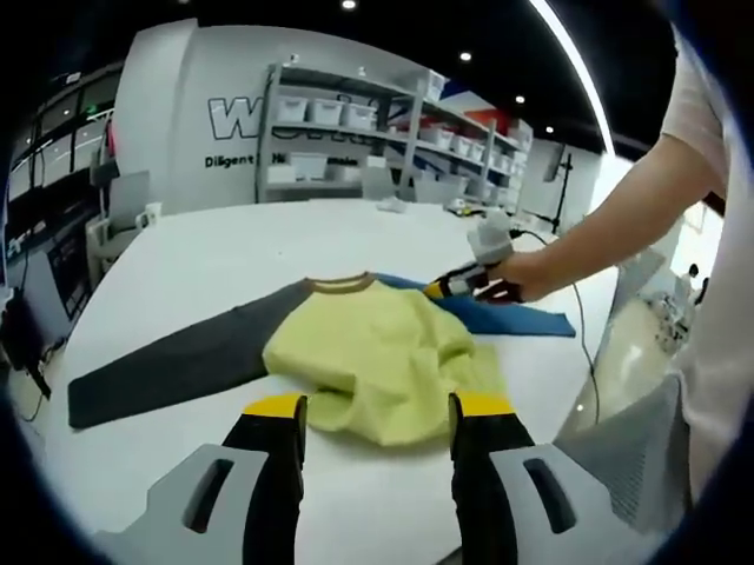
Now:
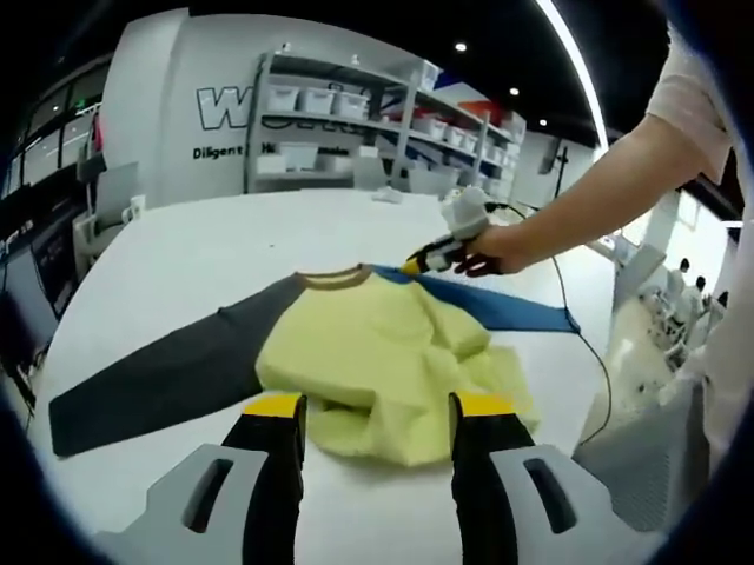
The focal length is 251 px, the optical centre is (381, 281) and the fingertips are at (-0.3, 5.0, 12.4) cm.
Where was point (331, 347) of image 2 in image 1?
[332, 342]
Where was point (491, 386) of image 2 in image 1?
[469, 382]
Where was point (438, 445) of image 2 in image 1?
[416, 427]
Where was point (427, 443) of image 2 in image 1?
[406, 425]
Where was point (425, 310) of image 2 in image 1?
[419, 314]
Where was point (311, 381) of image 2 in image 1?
[310, 369]
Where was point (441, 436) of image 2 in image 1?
[423, 422]
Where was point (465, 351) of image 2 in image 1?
[450, 351]
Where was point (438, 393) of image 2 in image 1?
[420, 385]
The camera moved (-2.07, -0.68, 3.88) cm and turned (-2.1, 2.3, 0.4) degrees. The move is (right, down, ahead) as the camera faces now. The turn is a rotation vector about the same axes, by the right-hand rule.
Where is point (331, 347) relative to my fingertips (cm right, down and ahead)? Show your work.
In image 1: (332, 342)
Lens distortion: small
Without the rotation = (332, 342) rotated by (2.1, -2.3, -0.4) degrees = (322, 333)
Parallax in y = 333 - 347 = -14 px
Pixels from centre = 333 - 281 = 52 px
Depth = (focal length * move down - pixels from centre * move ahead) / parallax = (251 * (-0.68) - 52 * 3.88) / (-14) = (-170.68 - 201.76) / (-14) = -372.44 / (-14) = 26.6 cm
Right of the camera ~ -5.5 cm
Down from the camera ~ 7.3 cm
From the fingertips = (right, down, depth) - fingertips = (-5.5, 7.3, 26.6) - (-0.3, 5.0, 12.4) = (-5.2, 2.3, 14.2) cm
Between the fingers? no
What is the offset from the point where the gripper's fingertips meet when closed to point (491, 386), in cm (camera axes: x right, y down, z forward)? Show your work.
In image 1: (469, 382)
Lens distortion: too large to triangulate
Depth ~ 24.5 cm
Right of the camera ~ 12.4 cm
Down from the camera ~ 11.8 cm
From the fingertips = (right, down, depth) - fingertips = (12.4, 11.8, 24.5) - (-0.3, 5.0, 12.4) = (12.7, 6.8, 12.1) cm
Between the fingers? no
